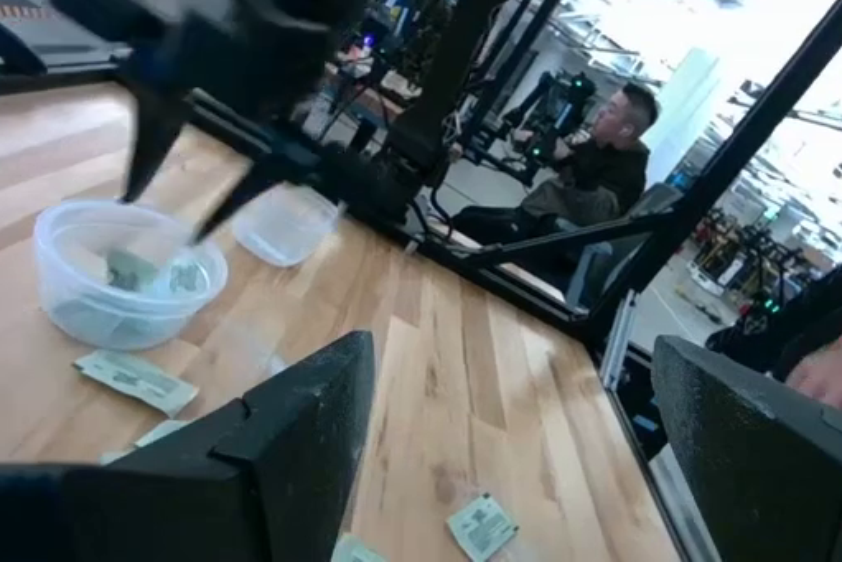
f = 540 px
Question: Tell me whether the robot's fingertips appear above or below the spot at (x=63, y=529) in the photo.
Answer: In the photo, the robot's fingertips are above the spot at (x=63, y=529).

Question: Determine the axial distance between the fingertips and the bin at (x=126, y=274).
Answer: The bin at (x=126, y=274): 21.4 cm.

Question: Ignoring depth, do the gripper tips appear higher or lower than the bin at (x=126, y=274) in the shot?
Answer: In the shot, the gripper tips appear lower than the bin at (x=126, y=274).

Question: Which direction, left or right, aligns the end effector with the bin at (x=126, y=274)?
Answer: Going by the photo, left.

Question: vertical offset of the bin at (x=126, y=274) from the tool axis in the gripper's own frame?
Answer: You'd move 6.0 cm down.

